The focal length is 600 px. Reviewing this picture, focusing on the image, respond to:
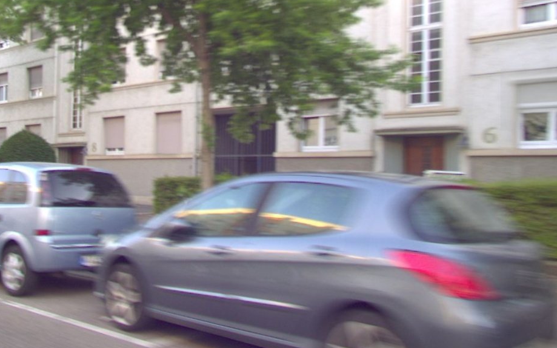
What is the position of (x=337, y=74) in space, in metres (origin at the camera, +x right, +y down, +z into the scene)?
(1.22, -2.04, 12.94)

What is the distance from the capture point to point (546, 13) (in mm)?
16349

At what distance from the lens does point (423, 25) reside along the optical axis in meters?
18.4

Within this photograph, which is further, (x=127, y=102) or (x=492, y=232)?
(x=127, y=102)

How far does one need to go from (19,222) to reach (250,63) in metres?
7.32

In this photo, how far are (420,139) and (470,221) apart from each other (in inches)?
586

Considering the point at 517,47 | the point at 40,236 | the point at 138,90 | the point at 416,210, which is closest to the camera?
the point at 416,210

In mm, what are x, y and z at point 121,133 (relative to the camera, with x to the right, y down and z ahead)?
(-7001, -1744, 26234)

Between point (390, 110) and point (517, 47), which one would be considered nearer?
point (517, 47)

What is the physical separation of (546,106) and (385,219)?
13.8 m

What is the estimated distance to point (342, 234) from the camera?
4138 millimetres

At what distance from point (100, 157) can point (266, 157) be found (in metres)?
9.05

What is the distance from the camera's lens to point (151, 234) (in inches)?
213

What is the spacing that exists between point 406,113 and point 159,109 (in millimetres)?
10697

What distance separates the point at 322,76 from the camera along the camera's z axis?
11.5 metres

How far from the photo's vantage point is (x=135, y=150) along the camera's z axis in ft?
83.5

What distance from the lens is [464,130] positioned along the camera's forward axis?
1729cm

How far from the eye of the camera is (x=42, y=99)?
97.5 feet

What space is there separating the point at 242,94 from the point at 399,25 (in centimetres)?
716

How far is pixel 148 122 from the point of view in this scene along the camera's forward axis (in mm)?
24941

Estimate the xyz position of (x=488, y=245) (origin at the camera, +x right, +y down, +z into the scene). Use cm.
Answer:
(127, 42, 395)

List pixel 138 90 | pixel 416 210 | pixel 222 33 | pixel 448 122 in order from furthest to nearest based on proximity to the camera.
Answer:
pixel 138 90 > pixel 448 122 > pixel 222 33 > pixel 416 210

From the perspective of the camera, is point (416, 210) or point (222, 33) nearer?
point (416, 210)
